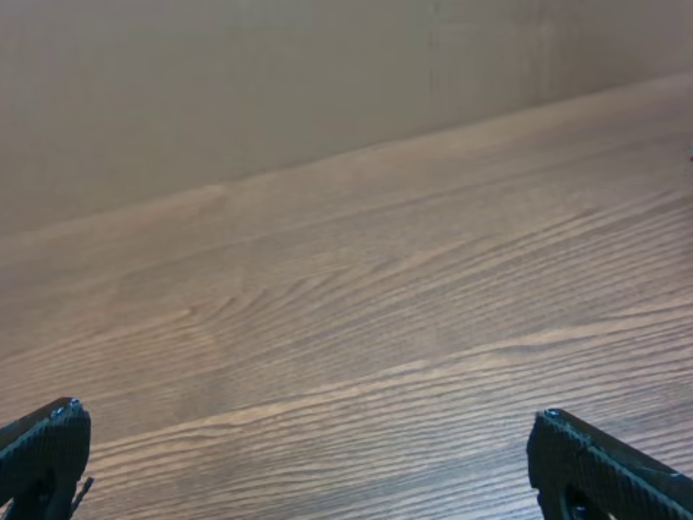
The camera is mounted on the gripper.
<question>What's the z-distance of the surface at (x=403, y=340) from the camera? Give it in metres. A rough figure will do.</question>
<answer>0.33m</answer>
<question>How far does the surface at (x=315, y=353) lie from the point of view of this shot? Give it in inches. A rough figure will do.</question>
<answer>13in</answer>
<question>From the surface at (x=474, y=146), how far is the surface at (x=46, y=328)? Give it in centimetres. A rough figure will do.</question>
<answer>50cm</answer>
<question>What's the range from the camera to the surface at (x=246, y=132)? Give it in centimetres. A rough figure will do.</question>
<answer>58cm</answer>
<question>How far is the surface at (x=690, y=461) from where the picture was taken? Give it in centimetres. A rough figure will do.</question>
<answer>24cm</answer>
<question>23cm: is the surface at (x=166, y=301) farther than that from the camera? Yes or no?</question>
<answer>yes</answer>
